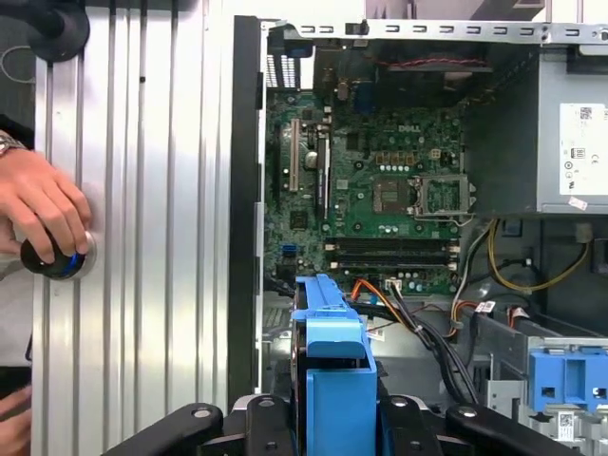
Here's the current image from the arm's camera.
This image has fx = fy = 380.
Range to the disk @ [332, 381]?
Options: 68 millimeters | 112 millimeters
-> 112 millimeters
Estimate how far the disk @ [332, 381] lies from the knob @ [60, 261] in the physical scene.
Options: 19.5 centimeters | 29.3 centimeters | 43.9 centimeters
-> 43.9 centimeters
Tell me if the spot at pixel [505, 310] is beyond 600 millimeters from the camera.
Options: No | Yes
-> No
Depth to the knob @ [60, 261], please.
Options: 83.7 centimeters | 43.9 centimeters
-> 43.9 centimeters
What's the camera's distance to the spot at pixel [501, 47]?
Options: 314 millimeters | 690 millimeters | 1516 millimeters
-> 314 millimeters
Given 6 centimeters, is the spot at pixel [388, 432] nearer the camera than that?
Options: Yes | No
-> No
